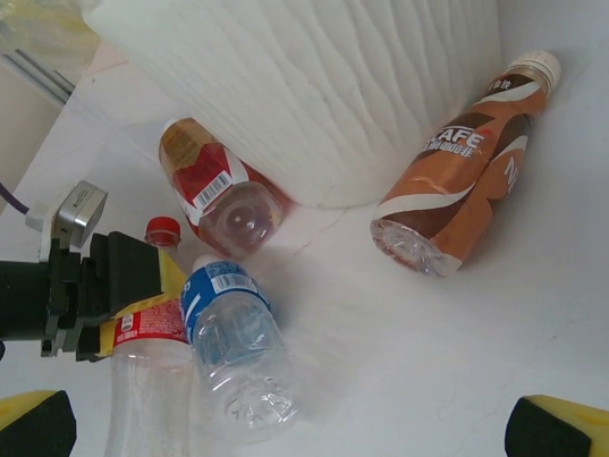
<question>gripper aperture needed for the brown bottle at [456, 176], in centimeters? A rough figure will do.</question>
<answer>It's about 5 cm across.</answer>
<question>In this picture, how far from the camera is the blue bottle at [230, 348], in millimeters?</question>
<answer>That's 267 mm.</answer>
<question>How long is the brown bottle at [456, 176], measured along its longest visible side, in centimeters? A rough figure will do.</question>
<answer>17 cm or so.</answer>
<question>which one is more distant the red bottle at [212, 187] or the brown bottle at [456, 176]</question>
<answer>The red bottle is further away.</answer>
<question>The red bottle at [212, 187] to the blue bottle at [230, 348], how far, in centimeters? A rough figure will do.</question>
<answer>~13 cm</answer>
